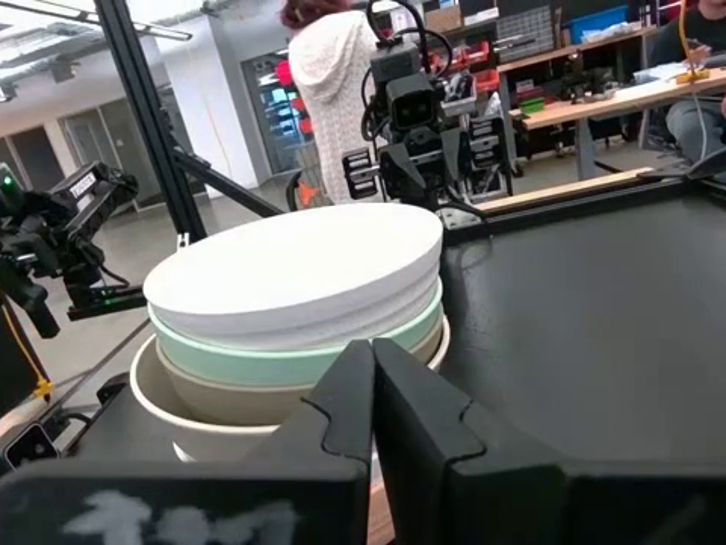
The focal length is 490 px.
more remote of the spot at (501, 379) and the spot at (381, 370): the spot at (501, 379)
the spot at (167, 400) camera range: 24 cm
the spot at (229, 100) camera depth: 432 cm
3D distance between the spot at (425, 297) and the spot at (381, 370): 16 cm
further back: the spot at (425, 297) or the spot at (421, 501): the spot at (425, 297)
